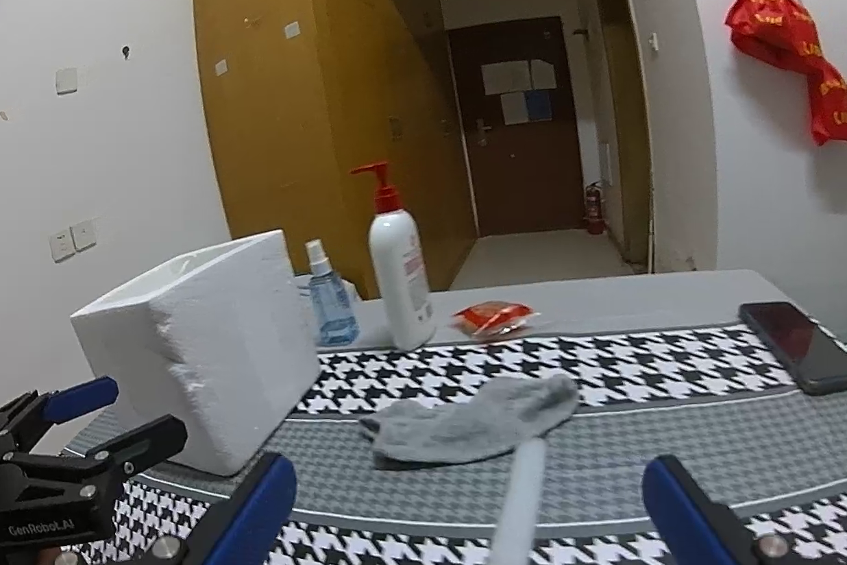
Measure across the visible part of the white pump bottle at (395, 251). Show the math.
True span ≈ 20.0 cm
Endpoints: (375, 163), (418, 346)
Span in the image = √((418 - 375)² + (346 - 163)²) = 188 px
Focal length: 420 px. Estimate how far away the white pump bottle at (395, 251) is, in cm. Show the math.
Distance = focal length × true span / span in the image = 420 × 20.0 / 188 = 44.7 cm
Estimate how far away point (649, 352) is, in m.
0.38
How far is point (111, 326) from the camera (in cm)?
24.8
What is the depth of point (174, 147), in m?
1.20
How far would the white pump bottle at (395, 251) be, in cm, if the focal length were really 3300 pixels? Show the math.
Distance = focal length × true span / span in the image = 3300 × 20.0 / 188 = 351.1 cm
